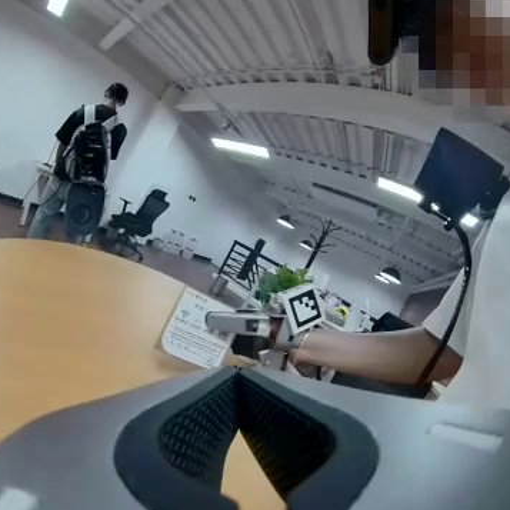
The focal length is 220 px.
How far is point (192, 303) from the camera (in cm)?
35.4
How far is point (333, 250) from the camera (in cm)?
480.3
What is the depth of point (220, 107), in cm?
296.0
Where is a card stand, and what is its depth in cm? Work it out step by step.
Location: (197, 332)
Endpoints: (185, 361), (215, 300)
Apparent size = √((215 - 185)² + (361 - 300)²) = 68 px
True size ≈ 11.7 cm
Depth = focal length × true size / apparent size = 220 × 11.7 / 68 = 37.9 cm
